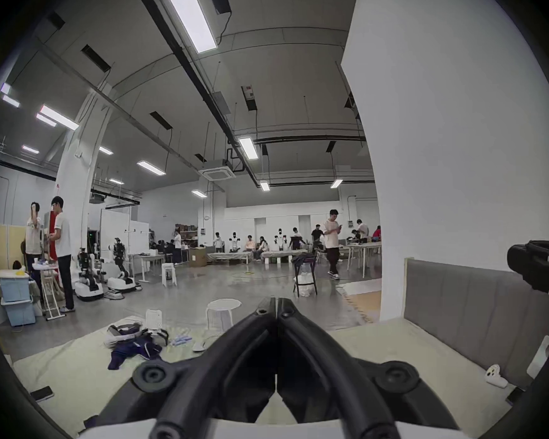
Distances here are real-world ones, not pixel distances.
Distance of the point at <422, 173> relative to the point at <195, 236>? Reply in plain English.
Measured in 3D, the distance from the point at <195, 236> to the point at <422, 173> is 969.4 centimetres.
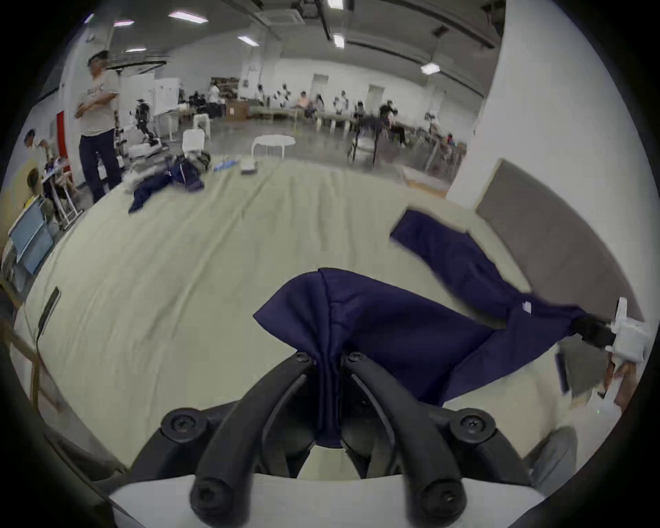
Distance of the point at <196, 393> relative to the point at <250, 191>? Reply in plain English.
Measured in 3D, the distance from the point at <250, 191> to the point at <196, 393> is 55.2 centimetres.
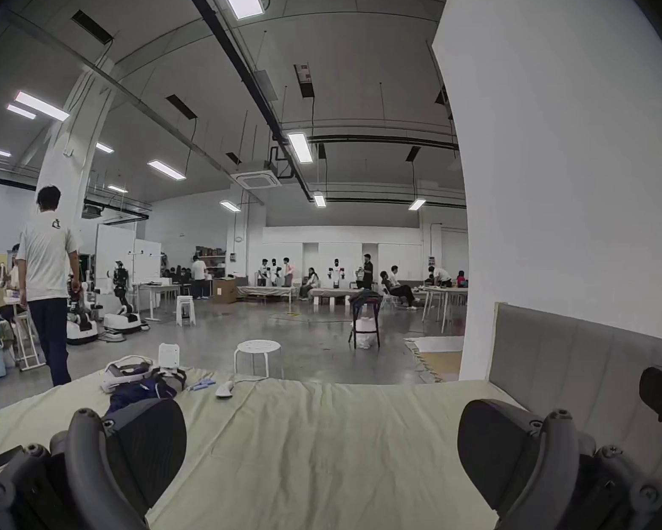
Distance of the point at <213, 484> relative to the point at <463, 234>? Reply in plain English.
Measured in 3D, the distance from the point at <463, 234> to the point at <213, 484> is 1031.9 centimetres.
